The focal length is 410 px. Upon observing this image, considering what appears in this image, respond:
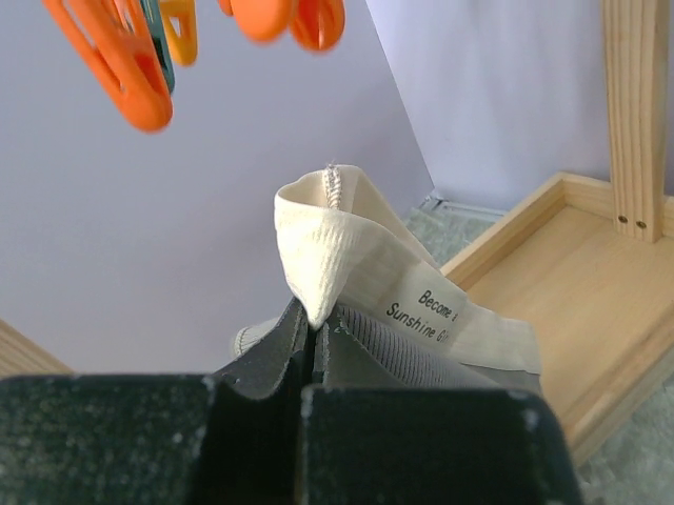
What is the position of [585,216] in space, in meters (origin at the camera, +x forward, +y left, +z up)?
(0.540, -0.330, 0.052)

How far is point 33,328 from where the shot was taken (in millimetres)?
422

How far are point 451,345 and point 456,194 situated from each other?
23.91 inches

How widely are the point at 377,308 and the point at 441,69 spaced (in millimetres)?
532

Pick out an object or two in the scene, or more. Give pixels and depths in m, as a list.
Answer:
- underwear [349,263]: 0.130 m
- beige waistband [316,237]: 0.124 m

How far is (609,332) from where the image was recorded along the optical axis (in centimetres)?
41.6

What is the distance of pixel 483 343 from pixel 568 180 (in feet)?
1.478

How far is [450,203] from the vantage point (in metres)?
0.712

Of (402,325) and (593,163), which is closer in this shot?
(402,325)

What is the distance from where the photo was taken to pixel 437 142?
68.6 cm

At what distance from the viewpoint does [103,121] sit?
427 millimetres

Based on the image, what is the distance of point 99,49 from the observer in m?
0.125

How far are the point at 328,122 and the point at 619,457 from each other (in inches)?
20.07

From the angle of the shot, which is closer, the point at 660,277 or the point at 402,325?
the point at 402,325

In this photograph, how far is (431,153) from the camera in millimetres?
714

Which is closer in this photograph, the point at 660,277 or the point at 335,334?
the point at 335,334

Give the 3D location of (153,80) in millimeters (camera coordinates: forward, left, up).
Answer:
(134, 60, 57)

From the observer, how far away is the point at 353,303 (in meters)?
0.144
